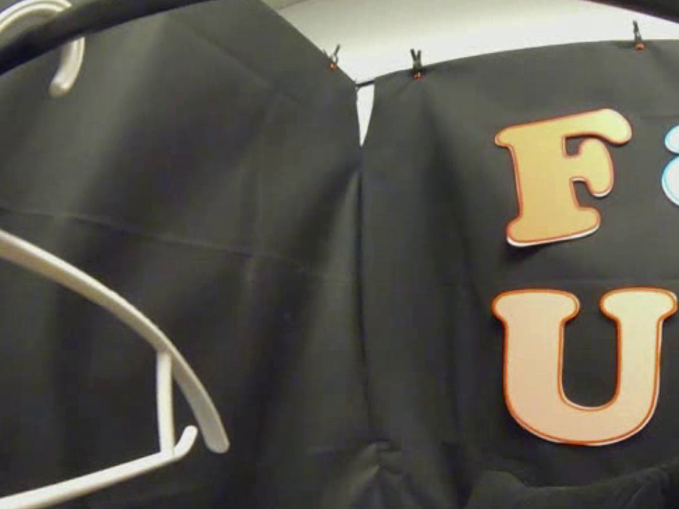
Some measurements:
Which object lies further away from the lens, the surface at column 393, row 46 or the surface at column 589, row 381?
The surface at column 393, row 46.
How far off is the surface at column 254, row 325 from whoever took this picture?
74.0 cm.
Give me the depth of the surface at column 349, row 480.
77.2 cm.
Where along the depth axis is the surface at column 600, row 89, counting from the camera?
84.1 cm.
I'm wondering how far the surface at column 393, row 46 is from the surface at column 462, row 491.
151.1 cm.
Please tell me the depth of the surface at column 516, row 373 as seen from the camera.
71.3 cm.
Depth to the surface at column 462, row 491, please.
72.9 cm.
